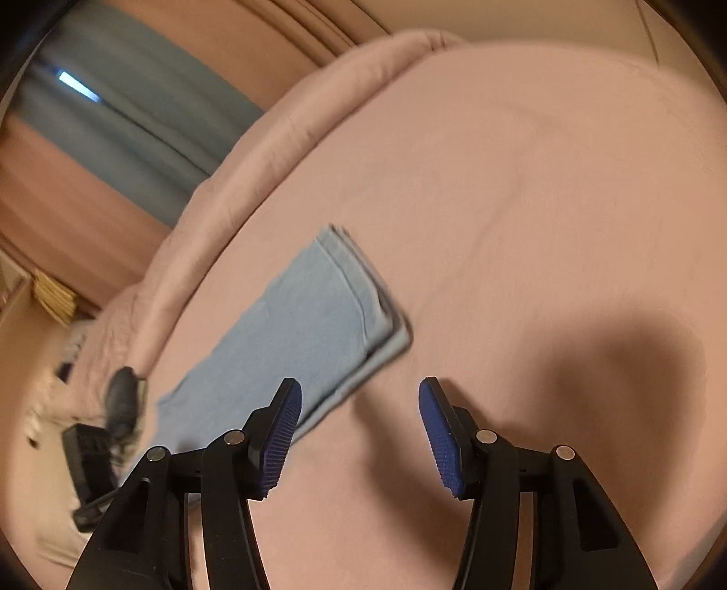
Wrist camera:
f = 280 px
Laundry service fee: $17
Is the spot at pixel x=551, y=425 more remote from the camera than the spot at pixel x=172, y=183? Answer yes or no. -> No.
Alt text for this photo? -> A black two-fingered gripper reaches toward a folded blue garment on a pink bed.
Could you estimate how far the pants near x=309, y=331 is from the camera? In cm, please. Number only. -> 21.5
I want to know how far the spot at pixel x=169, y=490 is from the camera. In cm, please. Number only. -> 5.0
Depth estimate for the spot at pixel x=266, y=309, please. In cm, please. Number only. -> 27.6
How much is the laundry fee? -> $17
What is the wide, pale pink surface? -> It is a bed covered with pink bedding.
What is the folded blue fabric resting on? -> The folded blue fabric is on the pink bedding.
